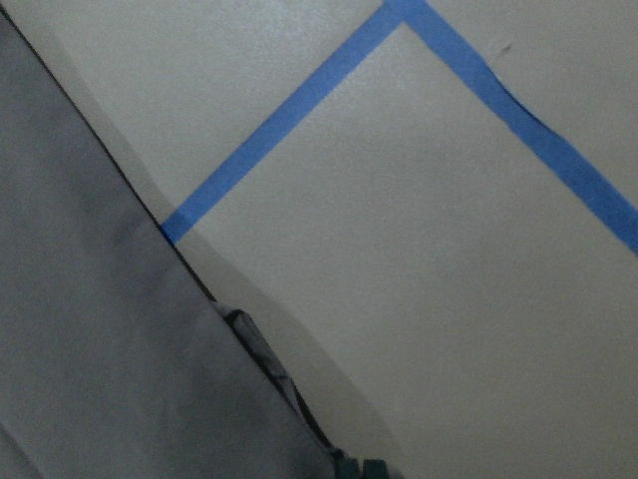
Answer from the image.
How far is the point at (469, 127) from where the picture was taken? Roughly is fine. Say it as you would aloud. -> One hundred fifty-nine millimetres
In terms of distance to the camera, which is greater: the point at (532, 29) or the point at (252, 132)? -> The point at (252, 132)
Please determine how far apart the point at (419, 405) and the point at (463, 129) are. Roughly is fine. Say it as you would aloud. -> Ninety-seven millimetres
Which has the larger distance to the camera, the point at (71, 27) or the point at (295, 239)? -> The point at (71, 27)
